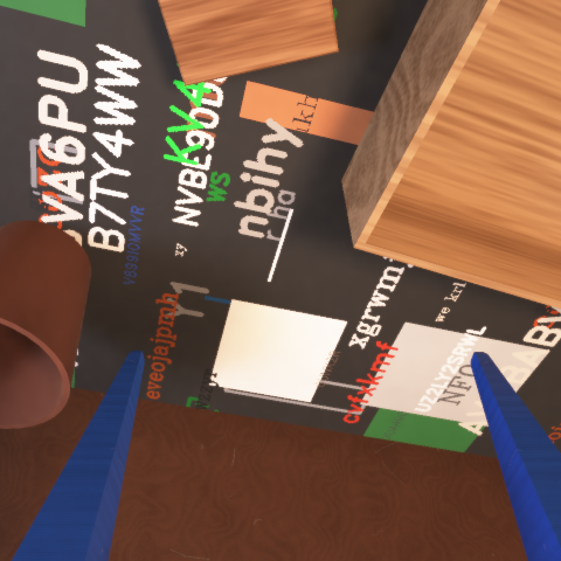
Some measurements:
Centering the tool tip on the block calls for a sideways translation of 2 cm left.
Only counting the approach direction, the block is forward of the fingertip plane by 13 cm.
Projected onto the approach axis, the distance from the fingertips to the spot at 395,486 comes to 15 cm.
Laterally, the spot at 451,210 lies away from the gripper tips by 8 cm right.
In the pointing direction, the distance still to close between the jaws and the spot at 451,210 is 14 cm.
